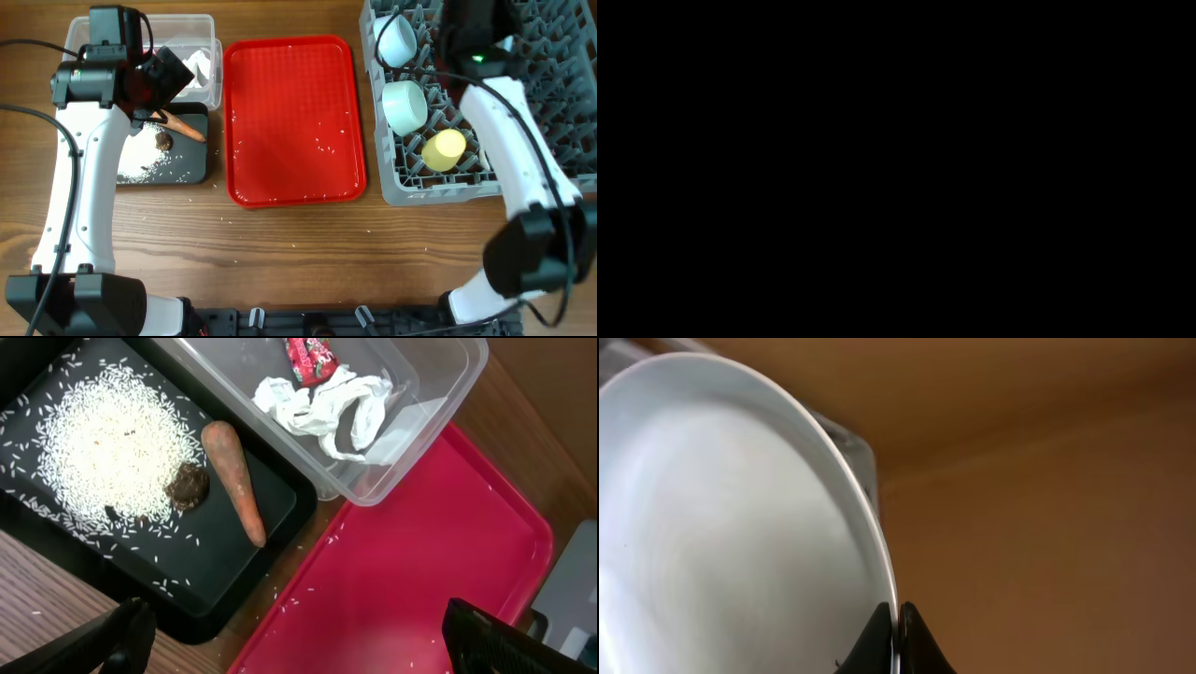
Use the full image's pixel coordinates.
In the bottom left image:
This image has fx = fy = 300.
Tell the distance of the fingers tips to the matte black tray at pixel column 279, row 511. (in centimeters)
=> 22.9 cm.
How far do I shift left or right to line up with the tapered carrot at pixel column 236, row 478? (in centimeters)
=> Left 5.7 cm.
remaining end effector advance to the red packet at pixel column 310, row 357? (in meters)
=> 0.272 m.
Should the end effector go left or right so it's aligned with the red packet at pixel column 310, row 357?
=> Right.
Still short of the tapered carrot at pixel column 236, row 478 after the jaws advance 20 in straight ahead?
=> Nope.
